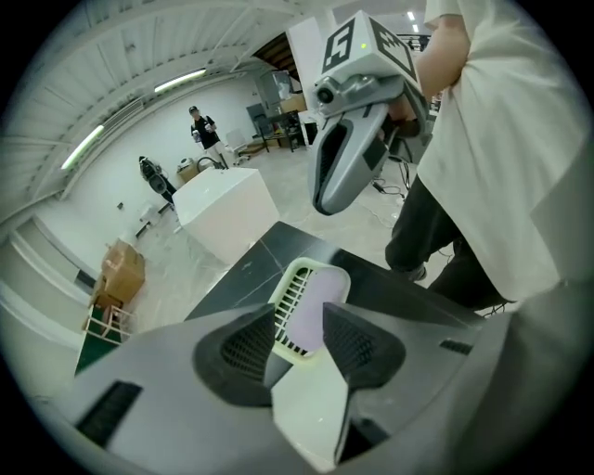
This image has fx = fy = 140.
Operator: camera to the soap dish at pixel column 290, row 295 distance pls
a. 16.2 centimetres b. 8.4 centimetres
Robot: a
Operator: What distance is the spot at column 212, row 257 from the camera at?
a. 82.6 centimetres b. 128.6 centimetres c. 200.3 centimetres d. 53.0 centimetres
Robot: b
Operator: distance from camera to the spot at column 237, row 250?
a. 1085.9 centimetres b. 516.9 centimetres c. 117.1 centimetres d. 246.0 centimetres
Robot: c
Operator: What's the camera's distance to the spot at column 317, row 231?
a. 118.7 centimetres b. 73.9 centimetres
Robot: a
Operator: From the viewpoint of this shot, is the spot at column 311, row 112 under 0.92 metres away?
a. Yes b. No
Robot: b
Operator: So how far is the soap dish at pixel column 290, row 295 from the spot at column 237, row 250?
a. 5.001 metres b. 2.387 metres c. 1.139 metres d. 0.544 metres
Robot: c
